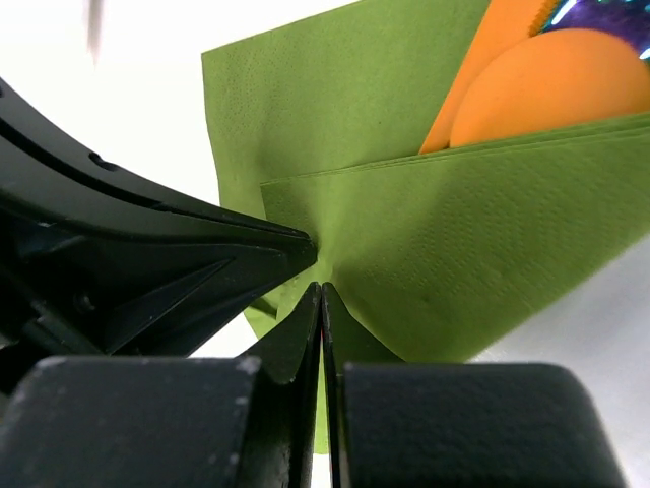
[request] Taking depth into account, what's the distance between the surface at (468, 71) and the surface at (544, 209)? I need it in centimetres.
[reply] Approximately 4.1 cm.
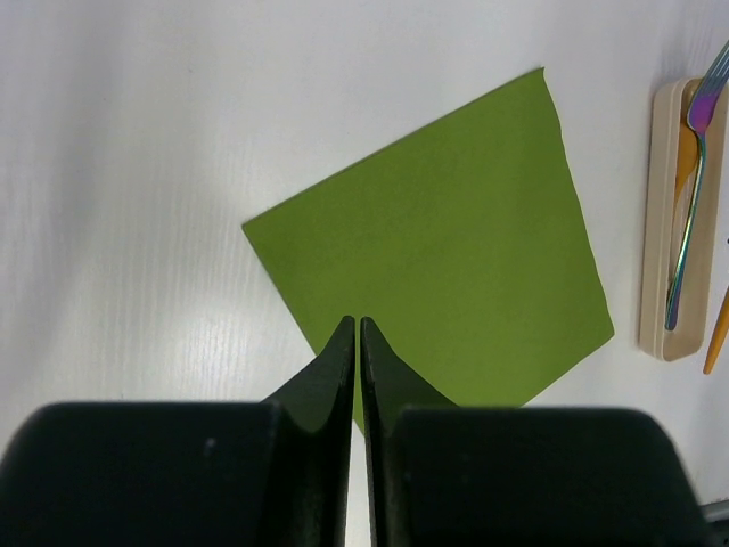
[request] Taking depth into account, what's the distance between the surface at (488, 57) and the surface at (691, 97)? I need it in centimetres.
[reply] Approximately 15.7 cm.
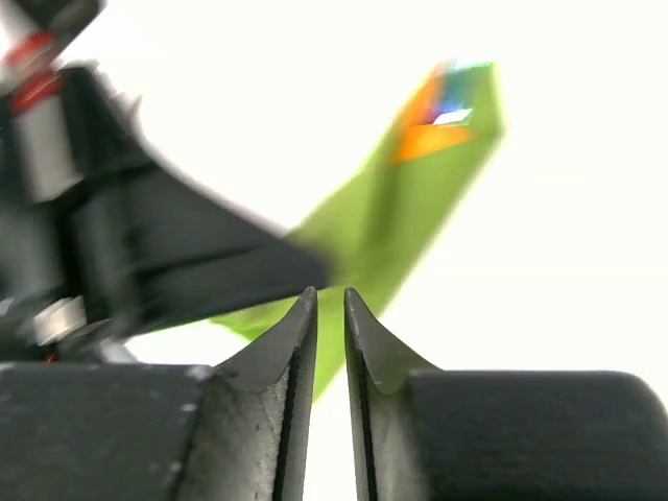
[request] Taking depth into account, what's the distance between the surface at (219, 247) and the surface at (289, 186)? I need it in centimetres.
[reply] Approximately 12.2 cm.
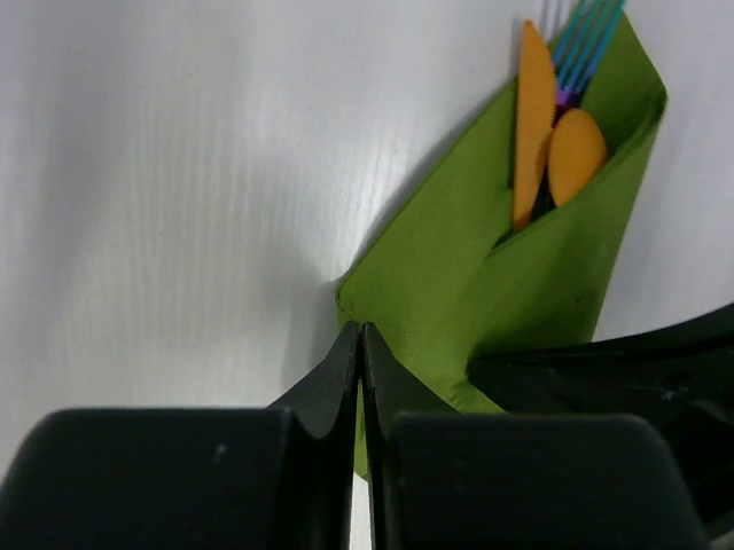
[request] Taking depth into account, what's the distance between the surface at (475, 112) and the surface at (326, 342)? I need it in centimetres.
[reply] Approximately 10.2 cm.
